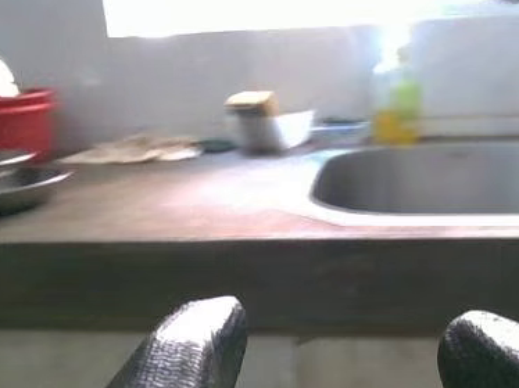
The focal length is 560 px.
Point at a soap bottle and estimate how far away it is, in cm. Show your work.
Location: (394, 83)
Endpoints: (395, 145), (398, 48)
Size in the image = sqrt((398 - 395)^2 + (145 - 48)^2) = 97 px
Real size ≈ 14.5 cm
Distance from the camera = focal length * real size / size in the image = 560 * 14.5 / 97 = 83.7 cm
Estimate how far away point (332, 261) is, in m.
0.438
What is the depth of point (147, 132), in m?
1.008
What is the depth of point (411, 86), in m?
0.860
